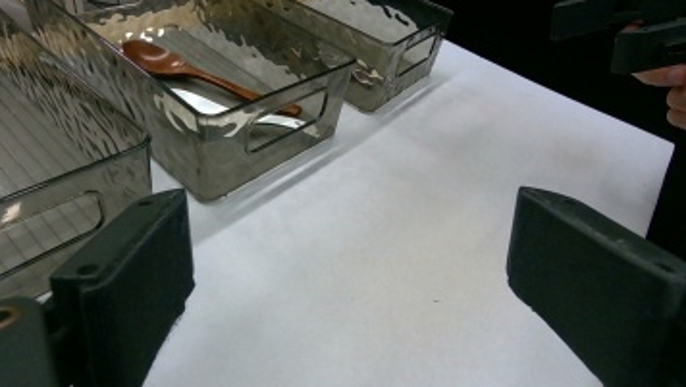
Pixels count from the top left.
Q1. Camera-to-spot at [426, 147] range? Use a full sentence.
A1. The camera is separated from the spot at [426, 147] by 40.6 centimeters.

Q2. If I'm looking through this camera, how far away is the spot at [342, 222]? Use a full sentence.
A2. From the viewpoint of this photo, the spot at [342, 222] is 31.1 centimeters away.

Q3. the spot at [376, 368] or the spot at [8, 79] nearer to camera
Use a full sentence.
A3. Between the spot at [8, 79] and the spot at [376, 368], the nearer to the camera turns out to be the spot at [376, 368].

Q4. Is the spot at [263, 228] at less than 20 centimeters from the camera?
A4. nope

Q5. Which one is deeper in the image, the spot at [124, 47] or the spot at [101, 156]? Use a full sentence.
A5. Out of the spot at [101, 156] and the spot at [124, 47], the one further from the camera is the spot at [124, 47].

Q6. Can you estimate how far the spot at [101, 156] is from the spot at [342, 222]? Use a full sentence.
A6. A straight line from the spot at [342, 222] to the spot at [101, 156] would be 17.5 centimeters long.

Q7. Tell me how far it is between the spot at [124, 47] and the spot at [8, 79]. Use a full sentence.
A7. The estimated distance from the spot at [8, 79] to the spot at [124, 47] is 9.9 centimeters.

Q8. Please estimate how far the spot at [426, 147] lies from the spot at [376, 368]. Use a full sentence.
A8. The distance of the spot at [426, 147] from the spot at [376, 368] is about 22.9 centimeters.

